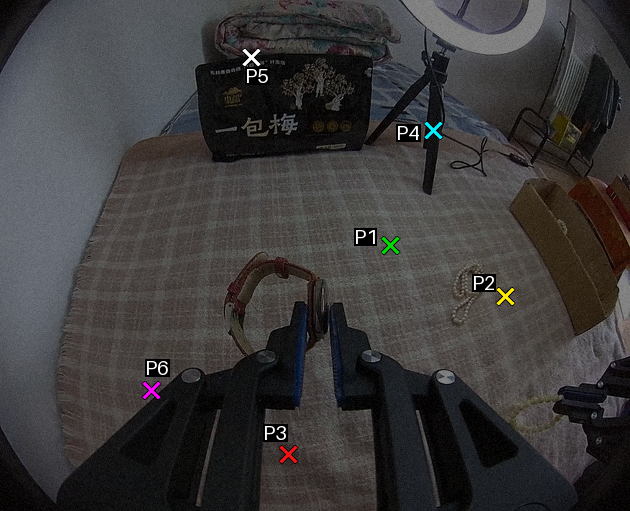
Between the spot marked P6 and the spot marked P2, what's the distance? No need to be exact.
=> The 3D distance between the spot marked P6 and the spot marked P2 comes to 370 millimeters.
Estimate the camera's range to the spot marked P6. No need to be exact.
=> In camera coordinates, the spot marked P6 has a depth of 139 millimeters.
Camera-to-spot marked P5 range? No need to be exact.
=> Relative to the camera, the spot marked P5 sits at a depth of 226 millimeters.
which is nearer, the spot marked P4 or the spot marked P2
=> Comparing the spot marked P4 and the spot marked P2, the smaller distance from the camera belongs to the spot marked P2.
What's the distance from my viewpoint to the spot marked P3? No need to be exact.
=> The distance from the camera to the spot marked P3 comes out to 128 millimeters.
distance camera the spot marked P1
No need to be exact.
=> The spot marked P1 appears at a camera distance of 248 millimeters.
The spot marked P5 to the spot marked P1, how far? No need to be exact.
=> The distance from the spot marked P5 to the spot marked P1 is 285 millimeters.
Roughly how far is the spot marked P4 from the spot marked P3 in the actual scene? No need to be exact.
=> In the real scene, the spot marked P4 and the spot marked P3 are separated by 391 millimeters, point to point.
